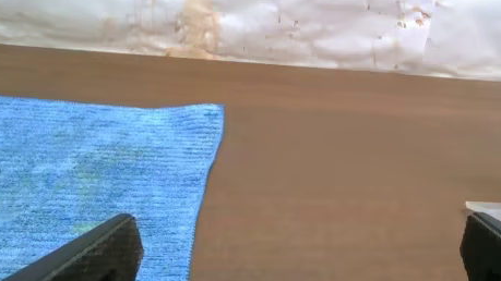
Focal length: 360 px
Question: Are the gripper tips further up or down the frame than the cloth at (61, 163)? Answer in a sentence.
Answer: The gripper tips are further down in the frame.

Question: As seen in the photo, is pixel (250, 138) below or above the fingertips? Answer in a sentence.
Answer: In the photo, pixel (250, 138) is above the fingertips.

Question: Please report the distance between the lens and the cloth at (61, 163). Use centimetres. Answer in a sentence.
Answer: The camera sees the cloth at a depth of 34.7 centimetres.

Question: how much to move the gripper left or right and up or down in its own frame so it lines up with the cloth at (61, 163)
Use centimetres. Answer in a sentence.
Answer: To center the cloth at (61, 163) on the tool axis, the gripper moves 24.2 centimetres to the left and 13.3 centimetres down.

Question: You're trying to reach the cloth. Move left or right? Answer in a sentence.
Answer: With respect to the fingers, the cloth is located on the left.

